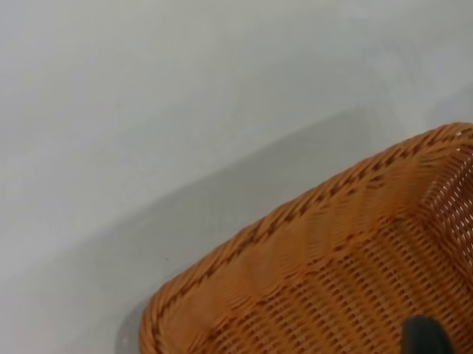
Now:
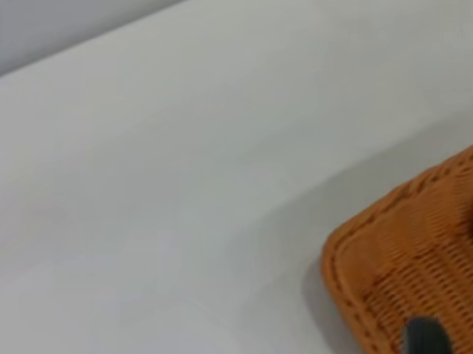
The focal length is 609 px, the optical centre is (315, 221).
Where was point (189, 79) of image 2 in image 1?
out of view
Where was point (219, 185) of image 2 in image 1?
out of view
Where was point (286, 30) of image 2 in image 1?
[98, 0]
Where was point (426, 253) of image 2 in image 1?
[272, 297]
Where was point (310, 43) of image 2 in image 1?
[131, 21]
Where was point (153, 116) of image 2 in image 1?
out of view
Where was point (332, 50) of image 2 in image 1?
[160, 33]
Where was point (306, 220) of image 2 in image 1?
[122, 256]
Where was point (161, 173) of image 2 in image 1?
out of view
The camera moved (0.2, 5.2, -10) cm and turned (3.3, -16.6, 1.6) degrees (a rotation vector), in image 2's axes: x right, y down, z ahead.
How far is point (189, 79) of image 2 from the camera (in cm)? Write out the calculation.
Same point in image 1: out of view, so can't triangulate
Estimated depth ≈ 58.6 cm
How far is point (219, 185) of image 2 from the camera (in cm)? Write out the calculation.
Same point in image 1: out of view, so can't triangulate
Estimated depth ≈ 55.2 cm
